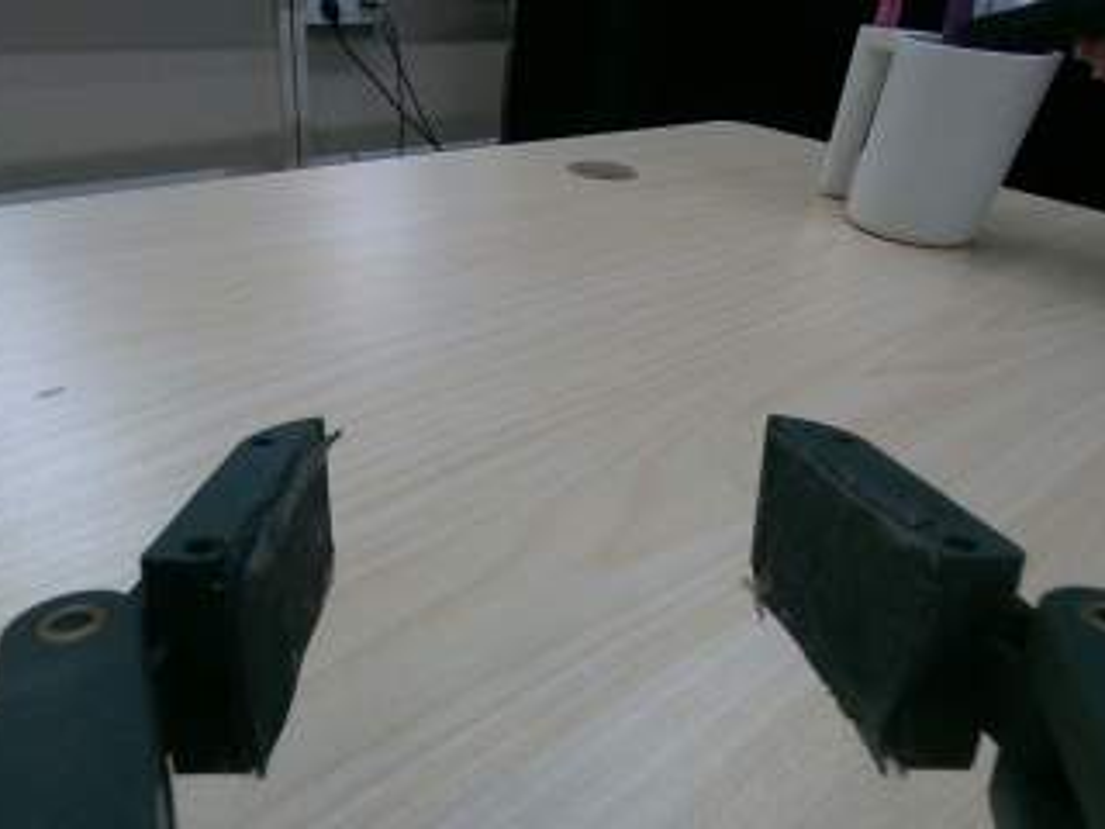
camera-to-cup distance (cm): 37.4
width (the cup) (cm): 10.1
